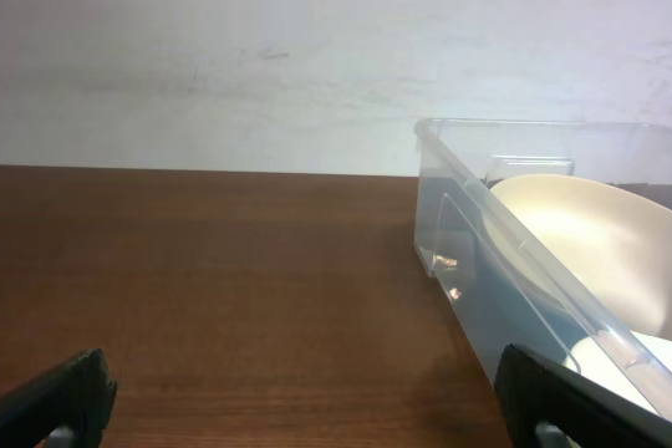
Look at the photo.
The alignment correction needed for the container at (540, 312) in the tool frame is 131 millimetres right and 72 millimetres down.
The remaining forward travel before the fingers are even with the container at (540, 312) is 111 millimetres.
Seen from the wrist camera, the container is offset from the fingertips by 131 millimetres right.
